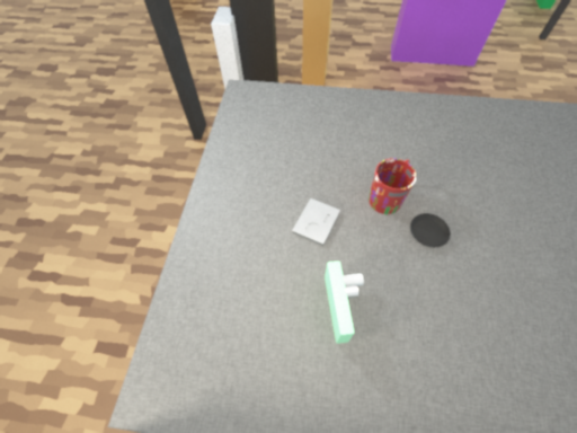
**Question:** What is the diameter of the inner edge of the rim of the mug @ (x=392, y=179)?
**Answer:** 3 inches

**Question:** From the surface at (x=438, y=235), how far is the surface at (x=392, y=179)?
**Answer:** 7 inches

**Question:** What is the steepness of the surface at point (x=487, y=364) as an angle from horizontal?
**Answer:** 0°

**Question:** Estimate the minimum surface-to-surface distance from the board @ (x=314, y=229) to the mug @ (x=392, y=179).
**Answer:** 3 inches

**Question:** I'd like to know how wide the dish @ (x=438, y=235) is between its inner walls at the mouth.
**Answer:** 4 inches

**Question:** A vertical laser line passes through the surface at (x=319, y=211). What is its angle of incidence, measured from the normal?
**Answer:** 1°

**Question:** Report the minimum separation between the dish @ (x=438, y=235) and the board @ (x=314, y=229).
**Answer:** 7 inches

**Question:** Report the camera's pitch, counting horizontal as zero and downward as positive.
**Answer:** 59°

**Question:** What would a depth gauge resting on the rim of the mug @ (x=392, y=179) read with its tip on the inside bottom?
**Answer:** 4 inches

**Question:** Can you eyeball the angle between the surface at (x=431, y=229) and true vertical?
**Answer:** 90°

